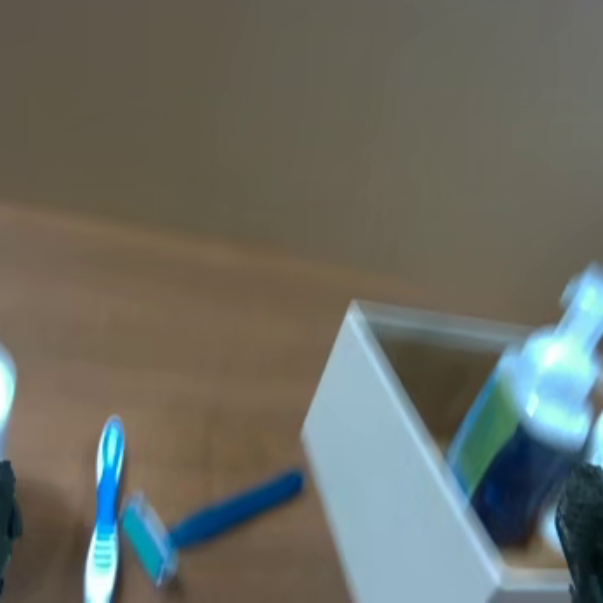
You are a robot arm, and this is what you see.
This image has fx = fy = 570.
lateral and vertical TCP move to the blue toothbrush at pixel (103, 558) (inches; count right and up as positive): -3.4, -6.0
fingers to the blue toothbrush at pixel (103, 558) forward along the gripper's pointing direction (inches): 4.2
